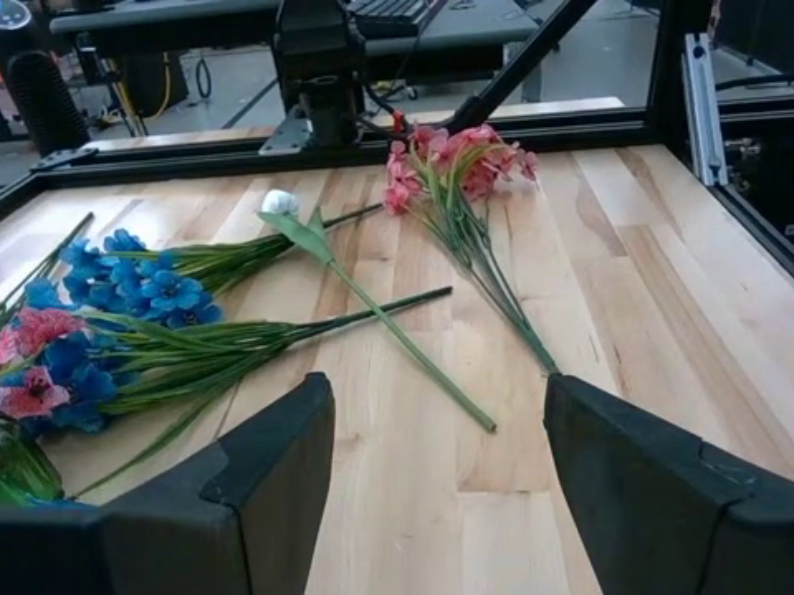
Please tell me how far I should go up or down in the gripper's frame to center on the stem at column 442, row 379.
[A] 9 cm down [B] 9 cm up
A
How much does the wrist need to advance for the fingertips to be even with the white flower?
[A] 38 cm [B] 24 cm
A
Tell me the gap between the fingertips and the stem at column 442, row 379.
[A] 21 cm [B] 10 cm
A
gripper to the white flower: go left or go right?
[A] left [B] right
A
